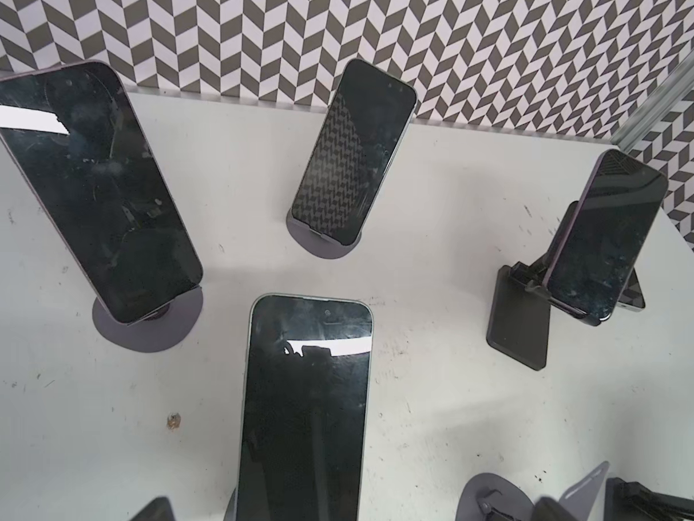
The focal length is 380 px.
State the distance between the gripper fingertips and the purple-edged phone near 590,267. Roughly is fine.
38 cm
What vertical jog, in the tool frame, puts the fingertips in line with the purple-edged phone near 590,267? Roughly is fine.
down 6 cm
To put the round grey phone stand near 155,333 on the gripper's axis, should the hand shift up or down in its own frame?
down
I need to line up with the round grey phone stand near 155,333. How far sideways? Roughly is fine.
left 15 cm
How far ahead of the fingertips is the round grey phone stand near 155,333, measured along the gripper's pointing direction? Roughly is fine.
22 cm
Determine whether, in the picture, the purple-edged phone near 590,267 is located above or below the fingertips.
above
